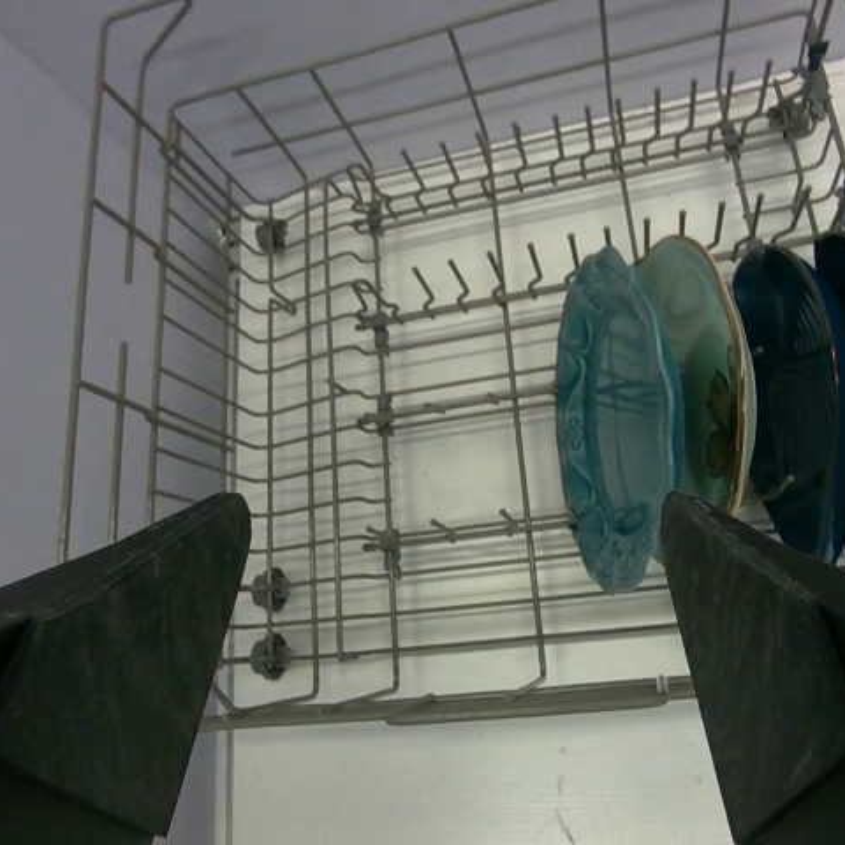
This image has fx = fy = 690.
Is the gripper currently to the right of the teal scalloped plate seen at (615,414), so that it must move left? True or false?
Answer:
False.
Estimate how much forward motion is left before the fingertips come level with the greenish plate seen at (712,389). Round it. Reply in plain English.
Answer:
For the fingertips to be even with the greenish plate seen at (712,389), the arm must advance 18 cm.
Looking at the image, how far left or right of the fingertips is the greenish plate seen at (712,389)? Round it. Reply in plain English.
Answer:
To line the gripper up with the greenish plate seen at (712,389), it needs to move 14 cm right.
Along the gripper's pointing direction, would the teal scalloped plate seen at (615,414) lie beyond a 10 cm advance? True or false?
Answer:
True.
